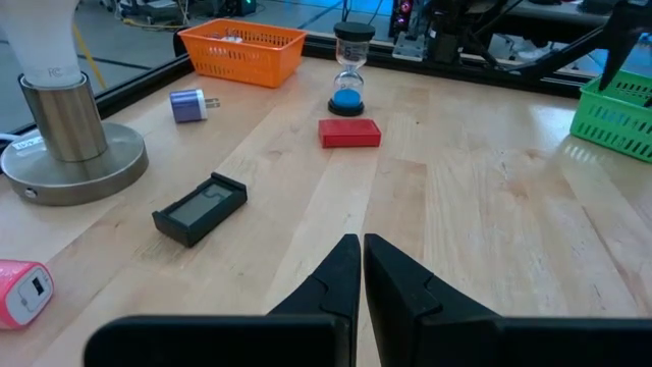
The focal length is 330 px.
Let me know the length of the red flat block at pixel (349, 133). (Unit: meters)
Looks like 0.064 m.

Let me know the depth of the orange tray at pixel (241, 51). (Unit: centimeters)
Approximately 42.7 cm.

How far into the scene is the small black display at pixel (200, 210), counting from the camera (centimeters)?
Depth: 23.9 cm.

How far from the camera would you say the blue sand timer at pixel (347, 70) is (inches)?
It's about 15.3 in away.

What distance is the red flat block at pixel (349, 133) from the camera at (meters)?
Maybe 0.340 m.

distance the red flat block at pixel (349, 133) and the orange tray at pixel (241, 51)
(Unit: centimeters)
Best guess: 20.1 cm.

